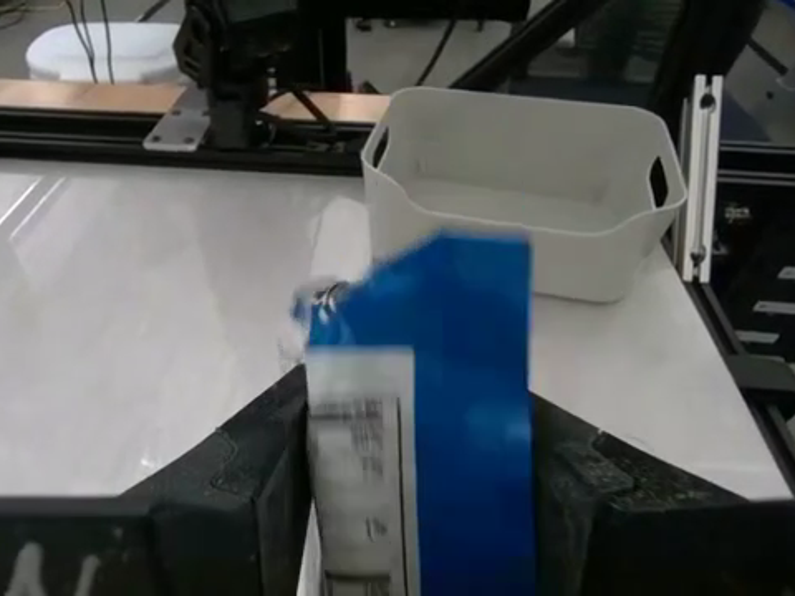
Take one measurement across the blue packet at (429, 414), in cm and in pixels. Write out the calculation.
Real size ~ 3.1 cm
Edge pixels: (311, 416), (529, 413)
Apparent size = sqrt((529 - 311)**2 + (416 - 413)**2) = 218 px
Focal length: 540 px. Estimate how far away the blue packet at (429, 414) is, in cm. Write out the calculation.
Depth = focal length * real size / apparent size = 540 * 3.1 / 218 = 7.7 cm
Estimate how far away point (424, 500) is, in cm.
7.8
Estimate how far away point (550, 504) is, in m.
0.069
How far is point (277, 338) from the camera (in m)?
0.340
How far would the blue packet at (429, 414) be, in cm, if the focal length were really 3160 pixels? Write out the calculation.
Depth = focal length * real size / apparent size = 3160 * 3.1 / 218 = 44.9 cm
